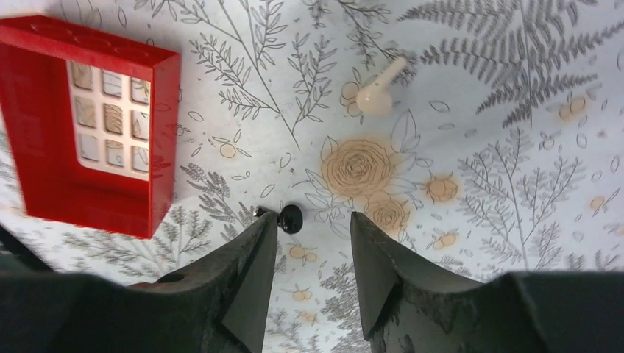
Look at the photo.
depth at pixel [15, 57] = 135 mm
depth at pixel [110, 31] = 150 mm
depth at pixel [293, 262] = 233 mm
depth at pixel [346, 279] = 243 mm
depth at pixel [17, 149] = 150 mm
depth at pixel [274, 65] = 160 mm
